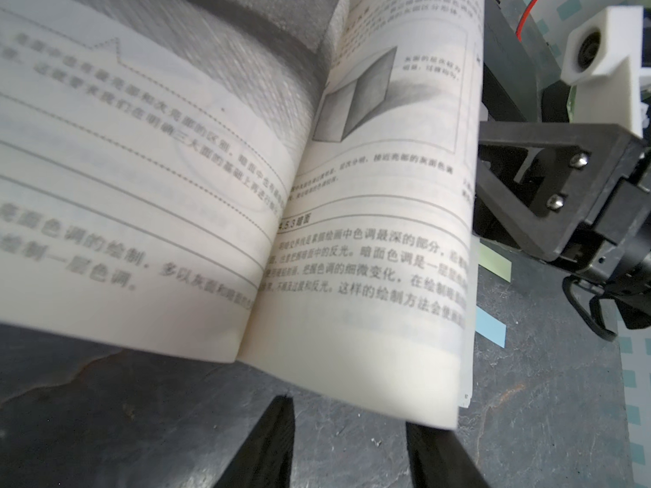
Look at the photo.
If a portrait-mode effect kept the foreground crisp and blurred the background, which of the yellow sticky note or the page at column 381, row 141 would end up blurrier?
the yellow sticky note
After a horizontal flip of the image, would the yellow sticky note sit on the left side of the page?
yes
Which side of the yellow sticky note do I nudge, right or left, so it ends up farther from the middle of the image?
left
